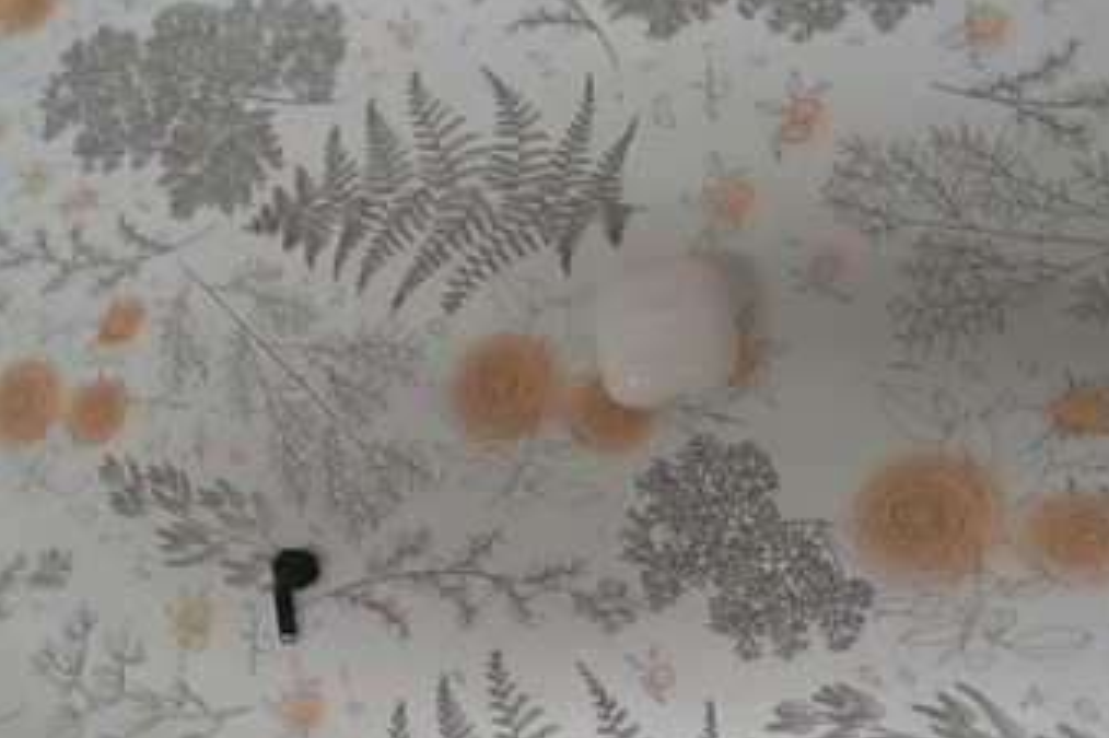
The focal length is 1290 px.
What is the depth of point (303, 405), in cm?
47.5
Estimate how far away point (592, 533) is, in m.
0.417
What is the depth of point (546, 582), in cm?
41.9
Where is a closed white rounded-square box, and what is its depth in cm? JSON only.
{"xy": [670, 332], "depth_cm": 40.3}
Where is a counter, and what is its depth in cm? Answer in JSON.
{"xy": [1058, 152], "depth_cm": 38.9}
